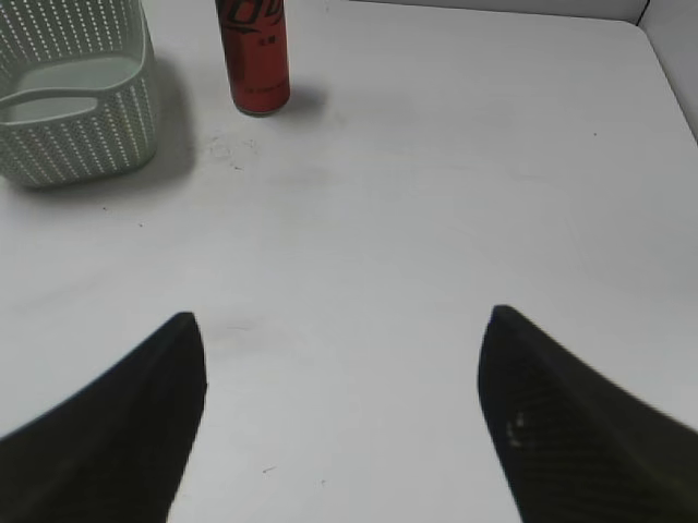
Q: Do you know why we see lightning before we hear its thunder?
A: Light travels much faster through air than sound does, so the flash reaches us first.
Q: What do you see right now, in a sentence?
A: I see a white tabletop with a perforated basket and a red can near the top left, and my two dark gripper fingers at the bottom.
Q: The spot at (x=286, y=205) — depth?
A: 454 mm
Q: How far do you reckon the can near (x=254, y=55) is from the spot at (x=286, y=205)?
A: 145 mm
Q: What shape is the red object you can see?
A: It is a tall cylinder.
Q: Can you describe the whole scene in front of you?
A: I'm looking down at a mostly empty white surface with a few small dark marks on it. Near the top left there is a pale grey-green basket with small holes in its sides, and beside it stands a red can with dark lettering. Two dark gripper fingers reach in from the bottom corners.
